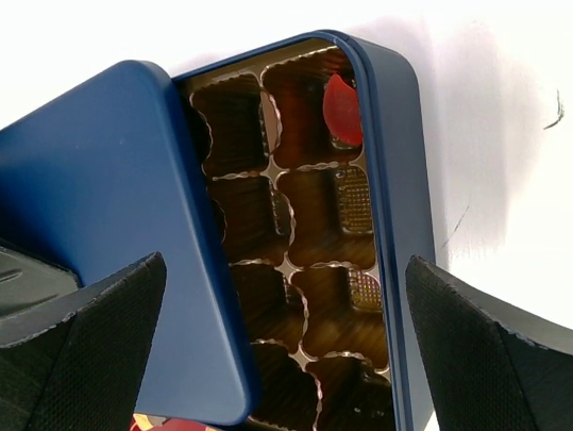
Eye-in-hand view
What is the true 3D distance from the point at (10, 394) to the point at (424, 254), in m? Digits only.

0.155

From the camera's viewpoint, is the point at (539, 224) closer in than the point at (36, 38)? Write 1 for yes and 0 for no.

1

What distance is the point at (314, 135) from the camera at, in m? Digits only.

0.199

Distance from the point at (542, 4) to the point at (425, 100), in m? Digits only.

0.054

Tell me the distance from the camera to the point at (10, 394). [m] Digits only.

0.069

